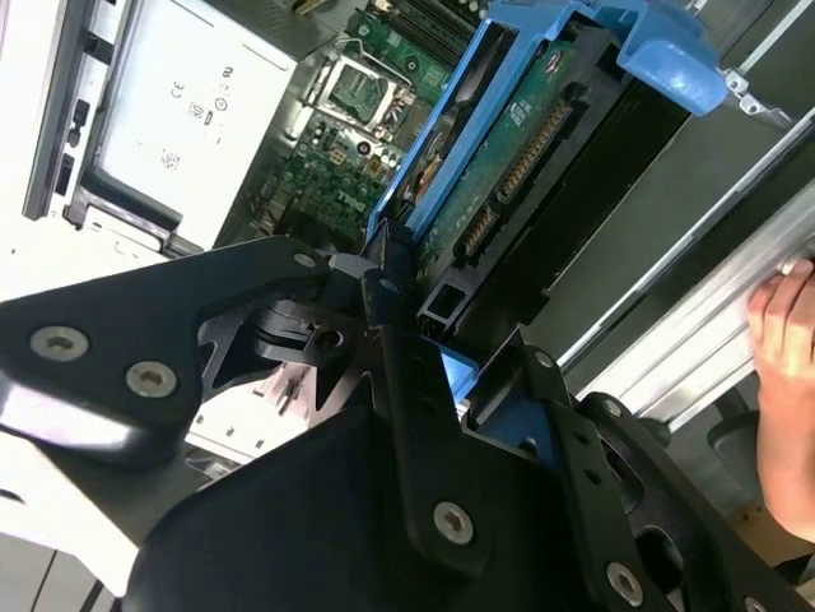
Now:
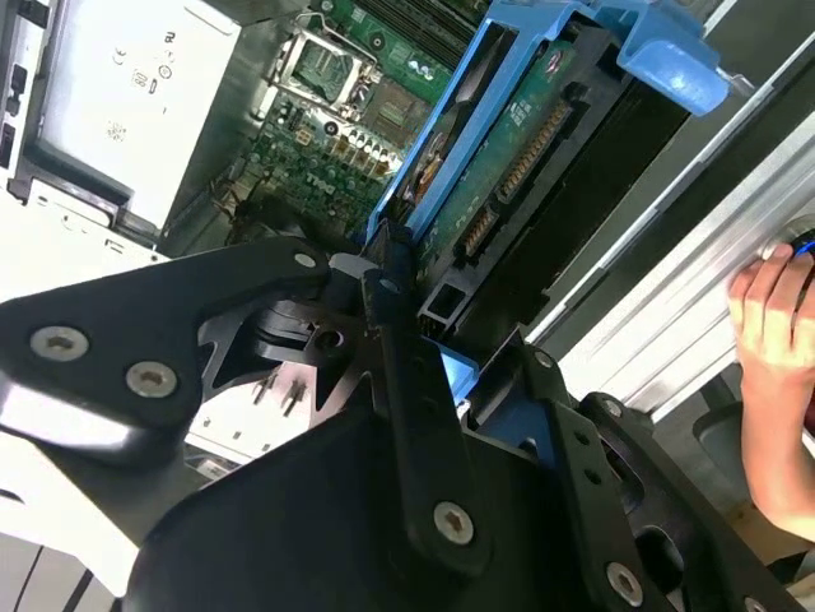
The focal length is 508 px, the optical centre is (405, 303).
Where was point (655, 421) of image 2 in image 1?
[672, 430]
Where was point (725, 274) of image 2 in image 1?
[744, 289]
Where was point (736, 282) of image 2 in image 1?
[756, 296]
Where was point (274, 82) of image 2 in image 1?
[308, 103]
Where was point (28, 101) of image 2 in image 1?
[89, 132]
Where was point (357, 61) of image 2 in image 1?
[391, 84]
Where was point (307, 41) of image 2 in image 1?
[345, 65]
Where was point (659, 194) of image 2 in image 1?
[695, 221]
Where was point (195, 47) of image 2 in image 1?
[251, 81]
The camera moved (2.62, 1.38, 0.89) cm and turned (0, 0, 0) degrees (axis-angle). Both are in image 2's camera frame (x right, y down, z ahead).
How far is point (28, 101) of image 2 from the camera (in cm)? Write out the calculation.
Same point in image 1: (89, 132)
Lens distortion: small
Without the rotation = (89, 132) rotated by (0, 0, 0) degrees = (89, 132)
Shift in x = 89 − 28 = 61 px
Pixels from centre = 89 − 405 = -316 px
Depth = (focal length × move right − pixels from centre × move ahead) ÷ shift = (508 × 2.62 − (-316) × 0.89) ÷ 61 = (1330.96 − (-281.24)) ÷ 61 = 1612.2 ÷ 61 = 26.4 cm
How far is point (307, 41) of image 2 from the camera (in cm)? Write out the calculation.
Same point in image 1: (345, 65)
Lens distortion: small
Without the rotation = (345, 65) rotated by (0, 0, 0) degrees = (345, 65)
Shift in x = 345 − 307 = 38 px
Pixels from centre = 345 − 405 = -60 px
Depth = (focal length × move right − pixels from centre × move ahead) ÷ shift = (508 × 2.62 − (-60) × 0.89) ÷ 38 = (1330.96 − (-53.4)) ÷ 38 = 1384.36 ÷ 38 = 36.4 cm
